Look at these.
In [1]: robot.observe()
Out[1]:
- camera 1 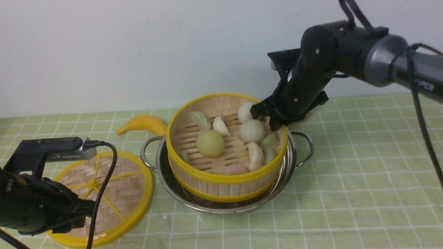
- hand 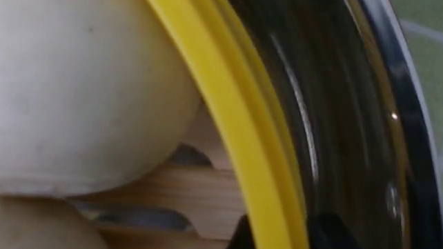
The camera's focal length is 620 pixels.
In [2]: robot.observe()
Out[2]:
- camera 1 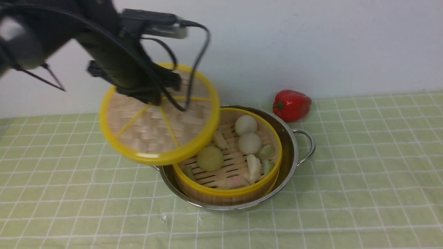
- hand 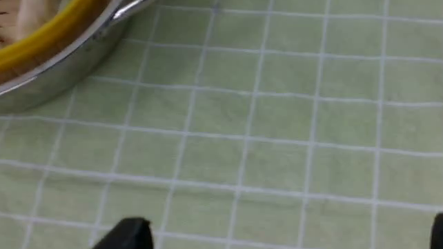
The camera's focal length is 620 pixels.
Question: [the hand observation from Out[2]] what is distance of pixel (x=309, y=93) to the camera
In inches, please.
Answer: 18.9

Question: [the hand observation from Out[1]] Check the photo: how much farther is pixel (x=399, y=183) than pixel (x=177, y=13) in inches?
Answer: 2.3

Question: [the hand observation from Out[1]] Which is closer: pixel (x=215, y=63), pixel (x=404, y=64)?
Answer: pixel (x=215, y=63)

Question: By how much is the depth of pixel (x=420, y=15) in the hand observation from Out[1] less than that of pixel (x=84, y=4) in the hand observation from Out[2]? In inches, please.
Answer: 10.5

